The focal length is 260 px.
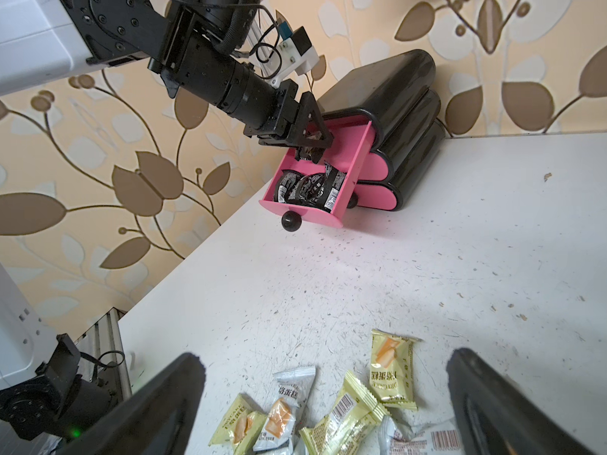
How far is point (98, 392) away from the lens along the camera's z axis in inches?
16.93

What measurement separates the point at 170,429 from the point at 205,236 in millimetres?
755

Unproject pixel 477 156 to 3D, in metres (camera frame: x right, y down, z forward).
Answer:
(0.320, -0.121, 0.446)

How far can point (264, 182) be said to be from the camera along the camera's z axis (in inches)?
34.86

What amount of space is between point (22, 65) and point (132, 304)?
627 mm

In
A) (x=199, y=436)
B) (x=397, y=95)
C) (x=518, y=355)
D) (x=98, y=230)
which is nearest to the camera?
(x=518, y=355)

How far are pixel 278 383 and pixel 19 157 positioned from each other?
2.126 ft

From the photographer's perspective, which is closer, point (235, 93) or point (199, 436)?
point (235, 93)

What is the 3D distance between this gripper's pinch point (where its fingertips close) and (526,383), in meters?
0.238

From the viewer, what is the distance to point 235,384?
14.29 inches

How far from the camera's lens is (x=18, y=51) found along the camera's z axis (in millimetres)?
222

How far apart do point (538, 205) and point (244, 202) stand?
73.8 cm

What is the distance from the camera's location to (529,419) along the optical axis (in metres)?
0.058

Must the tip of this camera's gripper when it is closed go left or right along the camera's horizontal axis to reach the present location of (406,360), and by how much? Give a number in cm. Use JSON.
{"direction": "right", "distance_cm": 10.3}

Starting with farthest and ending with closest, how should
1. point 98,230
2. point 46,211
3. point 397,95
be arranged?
point 98,230, point 46,211, point 397,95

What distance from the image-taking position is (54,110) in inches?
21.66

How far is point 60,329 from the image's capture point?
25.18 inches

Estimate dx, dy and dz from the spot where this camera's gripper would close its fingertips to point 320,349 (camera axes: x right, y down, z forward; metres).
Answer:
(0.017, 0.099, 0.238)

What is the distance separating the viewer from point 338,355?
317 millimetres

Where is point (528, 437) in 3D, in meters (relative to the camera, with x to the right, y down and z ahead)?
(0.052, 0.045, 0.056)

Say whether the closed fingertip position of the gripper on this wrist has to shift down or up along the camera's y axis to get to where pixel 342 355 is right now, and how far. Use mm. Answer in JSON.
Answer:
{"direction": "down", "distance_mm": 98}

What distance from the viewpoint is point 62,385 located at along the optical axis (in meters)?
0.377

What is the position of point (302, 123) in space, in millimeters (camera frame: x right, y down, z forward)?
(0, -131, 341)

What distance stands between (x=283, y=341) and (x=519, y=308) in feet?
0.947

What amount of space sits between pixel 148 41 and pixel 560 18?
0.530 meters

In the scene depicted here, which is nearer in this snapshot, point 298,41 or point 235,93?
point 235,93

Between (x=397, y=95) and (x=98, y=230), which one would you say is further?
(x=98, y=230)
